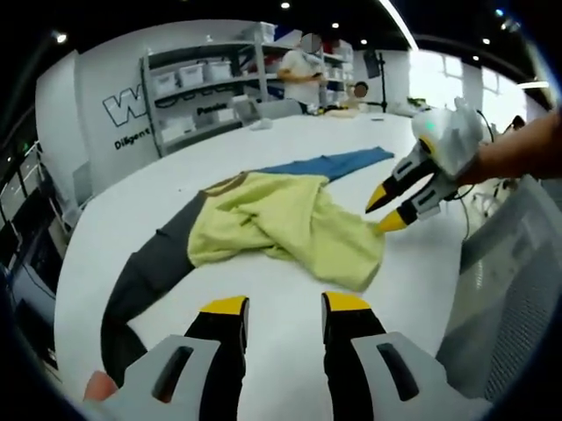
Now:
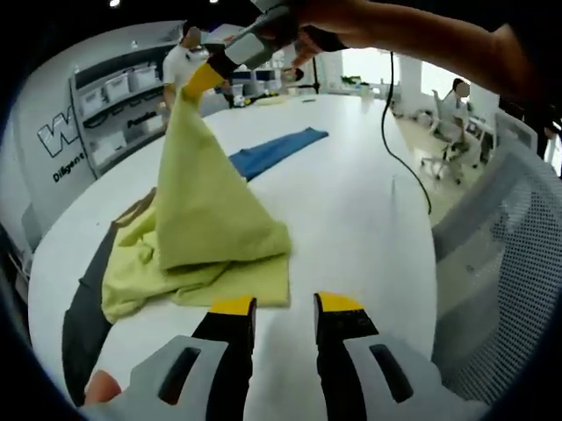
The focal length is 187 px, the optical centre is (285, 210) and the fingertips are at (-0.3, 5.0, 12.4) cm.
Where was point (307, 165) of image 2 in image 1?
[374, 180]
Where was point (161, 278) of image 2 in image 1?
[259, 236]
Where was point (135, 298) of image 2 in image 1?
[231, 248]
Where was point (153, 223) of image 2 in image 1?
[249, 197]
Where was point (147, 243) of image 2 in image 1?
[244, 211]
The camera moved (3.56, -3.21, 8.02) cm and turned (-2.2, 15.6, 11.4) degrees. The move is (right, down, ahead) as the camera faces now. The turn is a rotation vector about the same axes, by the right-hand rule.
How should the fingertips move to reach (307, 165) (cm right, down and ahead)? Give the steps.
In image 1: (374, 180)
Lens distortion: small
With the camera's turn undone = (374, 180) rotated by (2.2, -15.6, -11.4) degrees = (311, 164)
Disparity in x = 311 − 307 = 4 px, too small to triangulate
Estimated depth ≈ 34.1 cm
Right of the camera ≈ 4.2 cm
Down from the camera ≈ -8.4 cm
Offset = (right, down, depth) − fingertips = (4.2, -8.4, 34.1) − (-0.3, 5.0, 12.4) = (4.5, -13.4, 21.7) cm
Would closing now pinch that exact spot? no
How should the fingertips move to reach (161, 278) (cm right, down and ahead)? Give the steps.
In image 1: (259, 236)
Lens distortion: too large to triangulate
Estimated depth ≈ 15.2 cm
Right of the camera ≈ -12.8 cm
Down from the camera ≈ 7.0 cm
Offset = (right, down, depth) − fingertips = (-12.8, 7.0, 15.2) − (-0.3, 5.0, 12.4) = (-12.5, 2.0, 2.8) cm
Would closing now pinch that exact spot? no
